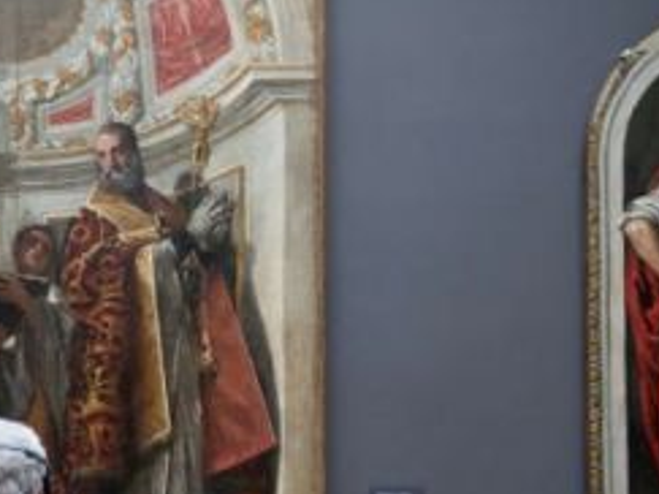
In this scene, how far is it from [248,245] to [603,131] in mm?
1846

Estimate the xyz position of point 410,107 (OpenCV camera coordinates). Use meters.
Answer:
(0.39, -0.68, 13.62)

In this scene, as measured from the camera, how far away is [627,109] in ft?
44.9

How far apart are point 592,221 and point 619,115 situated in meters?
0.54

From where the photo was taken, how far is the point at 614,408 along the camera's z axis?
44.4ft

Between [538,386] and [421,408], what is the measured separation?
58 cm

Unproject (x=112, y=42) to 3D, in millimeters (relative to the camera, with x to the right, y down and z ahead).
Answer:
(-1045, -990, 13288)

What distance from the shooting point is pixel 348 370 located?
1344 centimetres

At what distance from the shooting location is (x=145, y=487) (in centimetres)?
1308

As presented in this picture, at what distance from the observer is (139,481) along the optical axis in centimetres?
1309

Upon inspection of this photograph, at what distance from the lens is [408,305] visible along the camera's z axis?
532 inches

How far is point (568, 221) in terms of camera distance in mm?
13666

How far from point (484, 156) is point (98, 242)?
196 centimetres

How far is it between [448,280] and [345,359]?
64 cm

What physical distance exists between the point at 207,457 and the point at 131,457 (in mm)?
362

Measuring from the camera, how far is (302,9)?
43.9 ft

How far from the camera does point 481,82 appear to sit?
13.7m

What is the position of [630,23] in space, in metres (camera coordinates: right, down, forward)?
(1.47, -1.10, 13.79)
